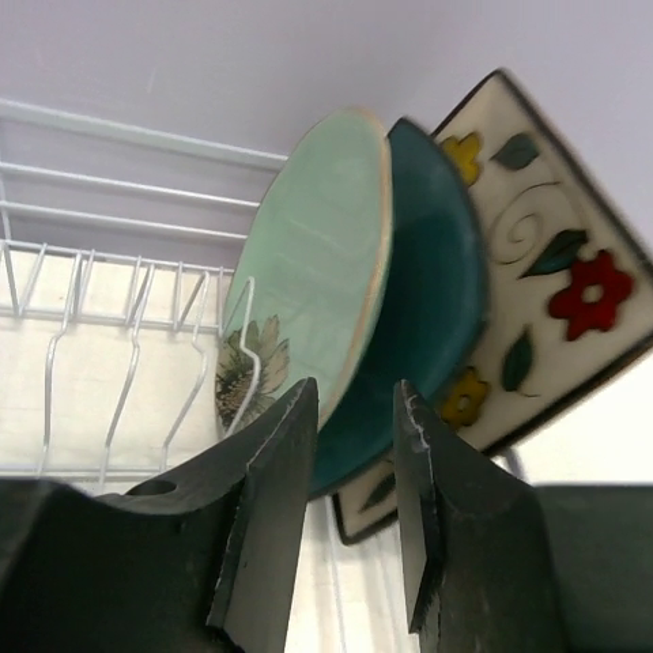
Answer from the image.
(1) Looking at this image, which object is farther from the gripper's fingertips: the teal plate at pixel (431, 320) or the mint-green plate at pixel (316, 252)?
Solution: The mint-green plate
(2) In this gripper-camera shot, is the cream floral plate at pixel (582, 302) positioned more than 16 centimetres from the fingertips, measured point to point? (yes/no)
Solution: No
